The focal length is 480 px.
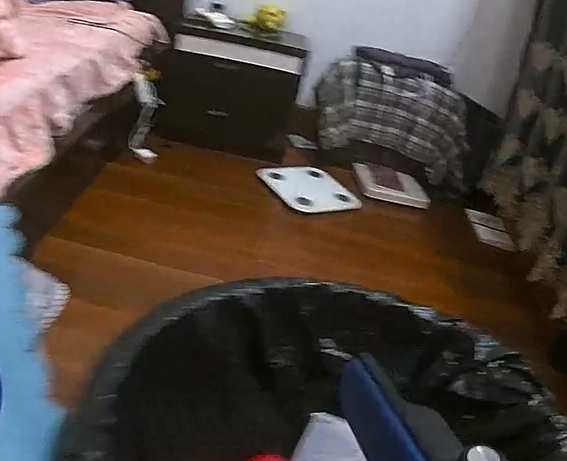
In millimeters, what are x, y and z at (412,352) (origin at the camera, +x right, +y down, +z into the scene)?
(114, 102, 396)

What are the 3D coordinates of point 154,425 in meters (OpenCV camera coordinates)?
(-0.081, 0.130, 0.290)

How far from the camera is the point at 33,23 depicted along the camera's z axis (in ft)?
4.20

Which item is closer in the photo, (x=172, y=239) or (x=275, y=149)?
(x=172, y=239)

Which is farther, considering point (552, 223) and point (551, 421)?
point (552, 223)

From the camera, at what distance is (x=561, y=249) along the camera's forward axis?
1.35 meters

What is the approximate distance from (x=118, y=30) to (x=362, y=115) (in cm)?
97.4

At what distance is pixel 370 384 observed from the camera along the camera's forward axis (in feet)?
0.34

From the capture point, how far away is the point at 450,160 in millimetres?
1943

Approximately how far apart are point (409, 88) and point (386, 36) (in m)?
0.32

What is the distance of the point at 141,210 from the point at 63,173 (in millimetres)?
284

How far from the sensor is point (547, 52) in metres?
1.56

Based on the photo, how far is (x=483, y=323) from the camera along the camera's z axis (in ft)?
4.38

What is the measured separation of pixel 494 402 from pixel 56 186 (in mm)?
1103

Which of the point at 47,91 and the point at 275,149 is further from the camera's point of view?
the point at 275,149

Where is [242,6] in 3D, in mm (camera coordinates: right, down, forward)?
(-139, -959, 1904)

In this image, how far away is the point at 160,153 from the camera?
170.8 centimetres

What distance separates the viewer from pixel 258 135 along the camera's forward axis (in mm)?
1815

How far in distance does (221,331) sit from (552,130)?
1.64 metres

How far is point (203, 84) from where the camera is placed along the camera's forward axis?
5.624 feet

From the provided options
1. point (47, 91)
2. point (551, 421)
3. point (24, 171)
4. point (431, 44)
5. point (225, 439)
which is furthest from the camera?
point (431, 44)

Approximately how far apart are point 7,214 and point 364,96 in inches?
64.13

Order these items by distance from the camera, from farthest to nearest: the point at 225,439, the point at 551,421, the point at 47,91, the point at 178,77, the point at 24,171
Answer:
the point at 178,77, the point at 47,91, the point at 24,171, the point at 225,439, the point at 551,421
